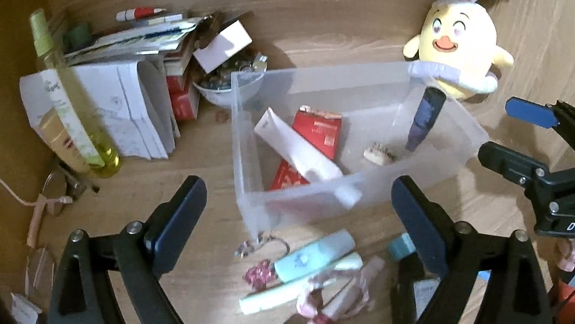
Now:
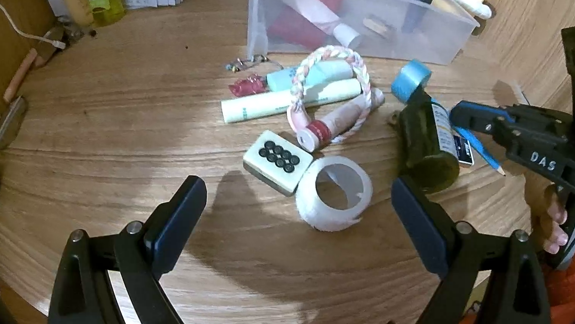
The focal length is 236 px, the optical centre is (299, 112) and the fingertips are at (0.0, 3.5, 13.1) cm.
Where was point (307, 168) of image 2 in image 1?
out of view
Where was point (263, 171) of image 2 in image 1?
out of view
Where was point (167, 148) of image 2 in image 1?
out of view
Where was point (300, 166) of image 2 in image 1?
out of view
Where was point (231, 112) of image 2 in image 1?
[249, 310]
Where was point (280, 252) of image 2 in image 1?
out of view
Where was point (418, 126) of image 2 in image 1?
[410, 305]
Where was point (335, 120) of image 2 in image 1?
[338, 308]
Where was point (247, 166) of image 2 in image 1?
out of view
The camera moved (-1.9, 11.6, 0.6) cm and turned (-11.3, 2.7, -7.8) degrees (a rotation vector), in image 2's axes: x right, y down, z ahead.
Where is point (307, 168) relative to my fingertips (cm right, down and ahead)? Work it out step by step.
In image 1: out of view, so can't triangulate
Depth ≈ 13.0 cm
Right of the camera = (x - centre x) * depth / focal length = (307 - 299) * 13.0 / 236 = 0.4 cm
Down from the camera = (y - centre y) * depth / focal length = (168 - 112) * 13.0 / 236 = 3.1 cm
From the fingertips = (right, down, depth) - fingertips = (0.4, 3.1, 13.0) - (0.0, 3.5, 13.1) = (0.4, -0.4, -0.1) cm
Would closing now pinch that exact spot? yes
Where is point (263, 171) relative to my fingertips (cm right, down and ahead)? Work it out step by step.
In image 1: out of view, so can't triangulate
Depth ≈ 12.5 cm
Right of the camera = (x - centre x) * depth / focal length = (263 - 299) * 12.5 / 236 = -1.9 cm
Down from the camera = (y - centre y) * depth / focal length = (171 - 112) * 12.5 / 236 = 3.1 cm
From the fingertips = (right, down, depth) - fingertips = (-1.9, 3.1, 12.5) - (0.0, 3.5, 13.1) = (-1.9, -0.4, -0.6) cm
Would closing now pinch that exact spot? yes
